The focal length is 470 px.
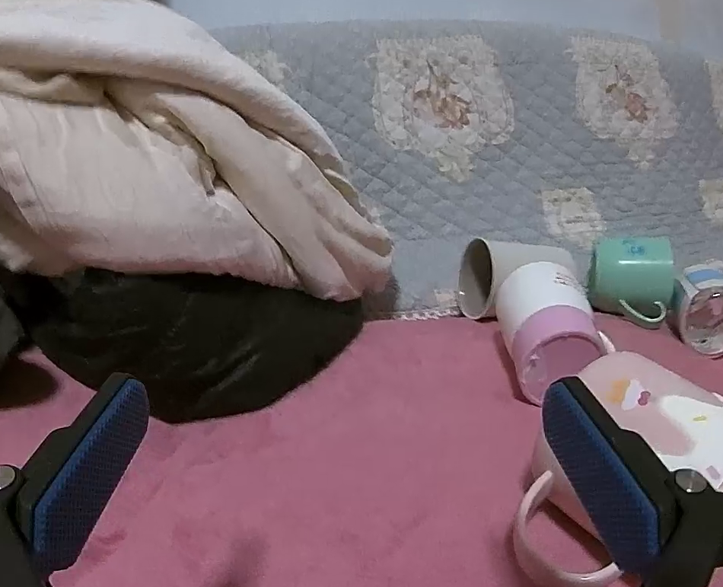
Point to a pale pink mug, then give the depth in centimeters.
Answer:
[680, 435], 13.9 centimeters

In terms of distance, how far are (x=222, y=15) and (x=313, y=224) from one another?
0.475 meters

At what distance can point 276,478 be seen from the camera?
0.235 metres

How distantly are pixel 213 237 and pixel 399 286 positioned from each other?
0.285 metres

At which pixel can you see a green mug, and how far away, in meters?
[630,275], 0.442 meters

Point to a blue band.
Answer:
(707,275)

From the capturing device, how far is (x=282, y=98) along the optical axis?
0.352 metres

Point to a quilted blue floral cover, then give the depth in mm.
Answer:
[535,115], 574 mm

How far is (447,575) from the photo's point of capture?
0.173m

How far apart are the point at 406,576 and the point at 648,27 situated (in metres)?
0.885

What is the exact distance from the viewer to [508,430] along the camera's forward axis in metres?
0.277

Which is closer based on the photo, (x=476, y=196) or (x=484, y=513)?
(x=484, y=513)

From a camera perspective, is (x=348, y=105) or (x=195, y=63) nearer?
(x=195, y=63)

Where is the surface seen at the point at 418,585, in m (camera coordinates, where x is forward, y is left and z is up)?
(0.169, -0.025, -0.123)

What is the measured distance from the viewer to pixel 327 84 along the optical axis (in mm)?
566

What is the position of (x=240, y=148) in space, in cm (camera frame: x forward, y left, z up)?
(32.3, 8.8, 10.6)

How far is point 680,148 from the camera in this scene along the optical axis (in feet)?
1.898

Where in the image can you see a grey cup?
(497, 275)

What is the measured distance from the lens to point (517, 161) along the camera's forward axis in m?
0.580

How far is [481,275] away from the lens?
0.482 metres

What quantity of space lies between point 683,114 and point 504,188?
35.5 centimetres

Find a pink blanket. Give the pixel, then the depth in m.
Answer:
(307, 534), 0.197 m
